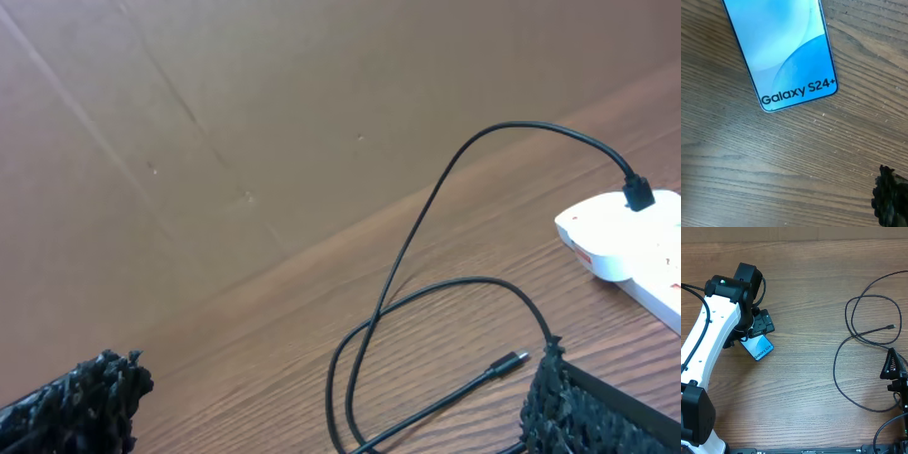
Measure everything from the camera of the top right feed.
<question>Find the depth of the slim blue-screened phone located at column 780, row 36. A rough figure will do. Reply in plain English.</question>
<answer>Roughly 20 centimetres from the viewpoint.</answer>
<question>hand lined up w/ the slim blue-screened phone located at column 780, row 36 to within 1.5 centimetres? Write 1 for yes and 0 for no.</question>
<answer>0</answer>
